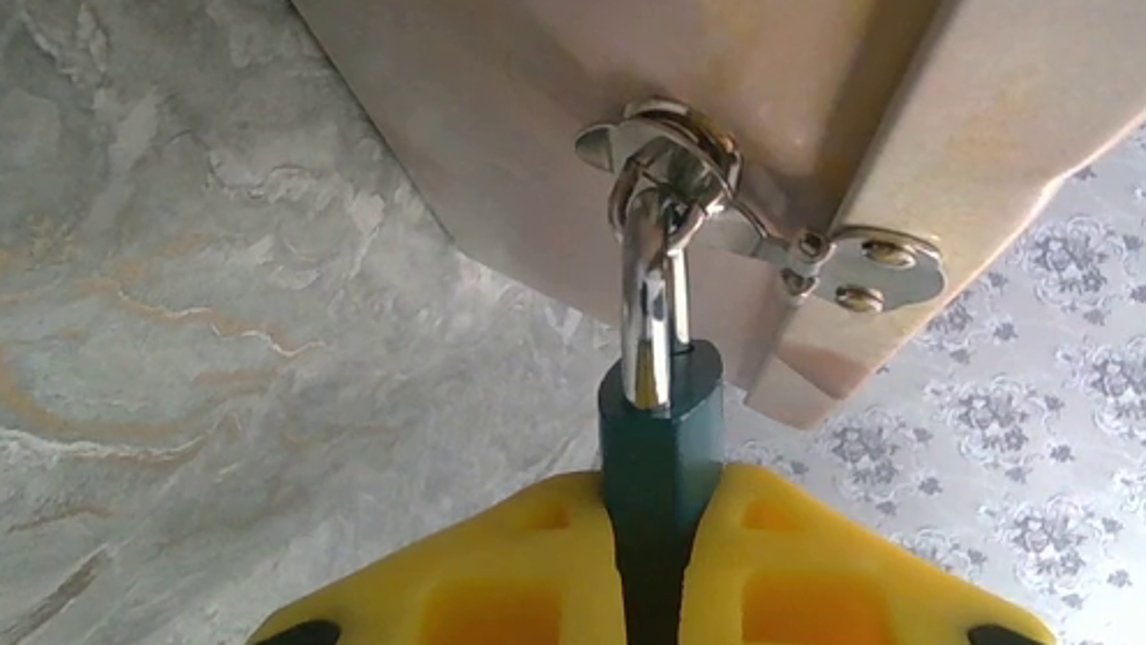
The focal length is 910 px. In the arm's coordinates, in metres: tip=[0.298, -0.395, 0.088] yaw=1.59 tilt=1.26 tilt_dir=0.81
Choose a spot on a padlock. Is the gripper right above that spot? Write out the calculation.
Padlock: at (661, 447)
Where the gripper would land: (108, 263)
Error right in the image ~ 0.005 m
Error up in the image ~ 0.022 m, ignoring height (the point only appears below the landing spot because of the viewpoint)
Image right, in the arm's axes = (cos(yaw), sin(yaw)) = (cos(1.59), sin(1.59)) = (-0.019, 1.000)
Image up, in the arm's axes = (-sin(yaw), cos(yaw)) = (-1.000, -0.019)
Move = error right * image right + error up * image up = 0.005 * (-0.019, 1.000) + 0.022 * (-1.000, -0.019) = (-0.022, 0.005) m
Target = tip + move = (0.298, -0.395) + (-0.022, 0.005) = (0.276, -0.390) m
Distance to move = sqrt((-0.022)**2 + 0.005**2) = 0.023 m
Lined up (within 0.02 m)? 0.023 >= 0.02, so no
